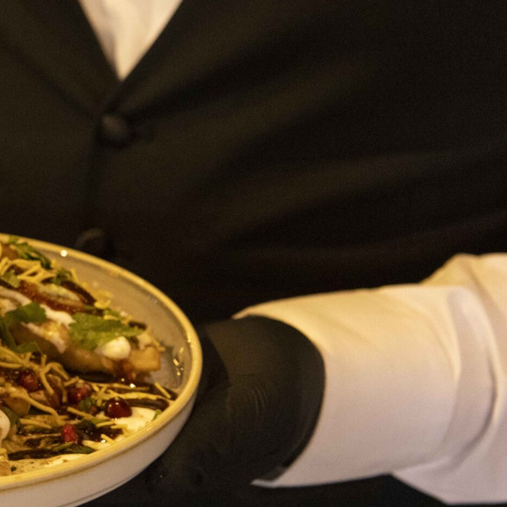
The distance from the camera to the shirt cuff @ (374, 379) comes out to 79.4 centimeters.
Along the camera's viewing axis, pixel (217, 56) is 83.6 centimeters out.
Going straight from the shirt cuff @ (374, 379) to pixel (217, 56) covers 19.3 centimeters.
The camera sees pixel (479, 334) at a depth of 81.1 centimeters.
